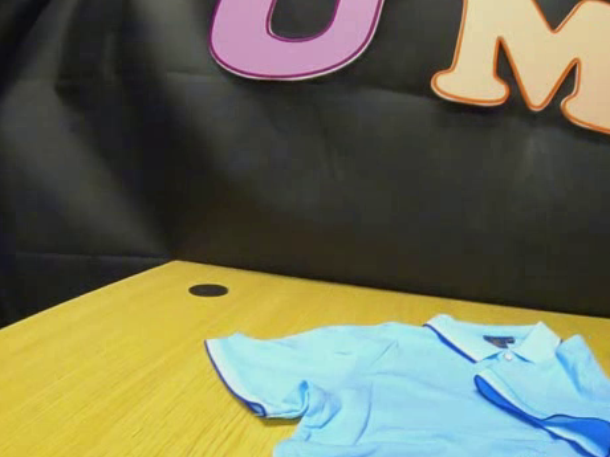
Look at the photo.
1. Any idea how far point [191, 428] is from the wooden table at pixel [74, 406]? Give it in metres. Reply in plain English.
Point [191, 428] and the wooden table at pixel [74, 406] sit about 0.097 metres from each other.
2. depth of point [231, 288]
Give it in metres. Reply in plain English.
The distance from the camera to point [231, 288] is 0.562 metres.
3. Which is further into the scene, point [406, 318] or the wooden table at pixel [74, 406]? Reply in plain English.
Of point [406, 318] and the wooden table at pixel [74, 406], the one farther from the camera is point [406, 318].
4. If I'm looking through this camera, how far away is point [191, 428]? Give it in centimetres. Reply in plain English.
Point [191, 428] is at a depth of 24.3 centimetres.
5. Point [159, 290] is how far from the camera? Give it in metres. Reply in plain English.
The estimated depth of point [159, 290] from the camera is 0.539 metres.
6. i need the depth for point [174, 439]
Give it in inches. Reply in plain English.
From the lens, point [174, 439] is about 9.0 inches away.
